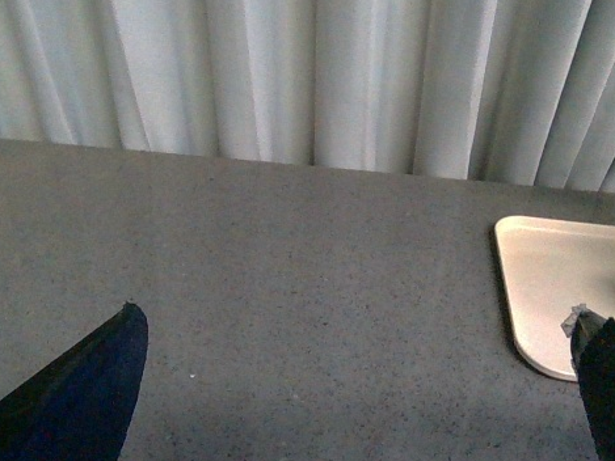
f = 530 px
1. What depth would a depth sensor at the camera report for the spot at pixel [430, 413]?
37.0 centimeters
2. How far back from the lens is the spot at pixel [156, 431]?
35.2 centimeters
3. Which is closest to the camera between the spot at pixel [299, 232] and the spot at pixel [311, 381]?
the spot at pixel [311, 381]
